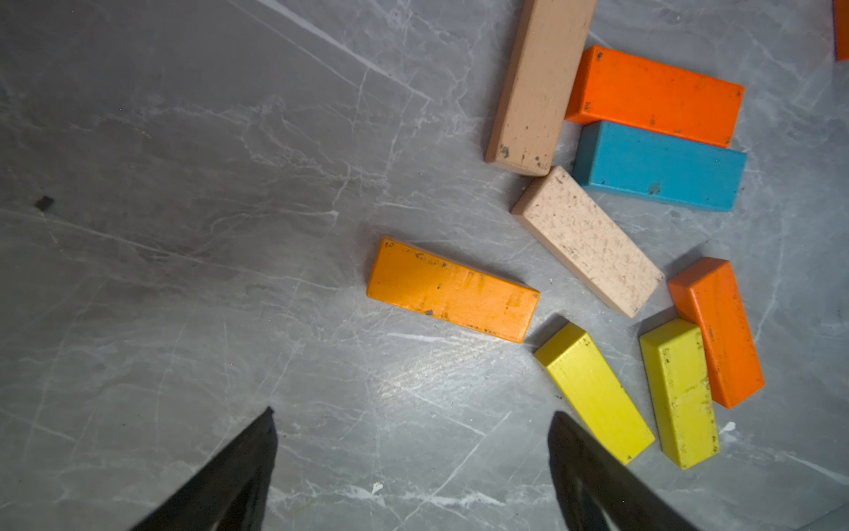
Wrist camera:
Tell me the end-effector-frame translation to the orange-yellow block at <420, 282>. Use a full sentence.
For the jaws to reach the orange-yellow block at <420, 282>, they need to travel 0.1 inches to the right, 0.6 inches up and 2.4 inches forward.
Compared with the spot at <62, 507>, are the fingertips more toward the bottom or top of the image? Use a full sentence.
The fingertips are closer to the top edge than the spot at <62, 507>.
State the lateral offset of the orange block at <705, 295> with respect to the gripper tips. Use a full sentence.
The lateral offset of the orange block at <705, 295> from the gripper fingertips is 6.5 inches to the right.
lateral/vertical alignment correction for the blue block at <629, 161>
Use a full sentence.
The planar move that aligns the end effector with the blue block at <629, 161> is 4.2 inches to the right and 2.5 inches up.
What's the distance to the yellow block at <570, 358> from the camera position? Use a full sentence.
The camera sees the yellow block at <570, 358> at a depth of 6.4 inches.
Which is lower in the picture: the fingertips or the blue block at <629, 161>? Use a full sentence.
The fingertips are lower in the picture.
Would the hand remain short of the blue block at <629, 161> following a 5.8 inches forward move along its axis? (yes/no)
No.
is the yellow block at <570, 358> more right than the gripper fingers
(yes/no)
Yes.
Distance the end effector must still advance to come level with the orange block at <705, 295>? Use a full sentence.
In the gripper's forward direction, the gap from the tips to the orange block at <705, 295> measures 3.1 inches.
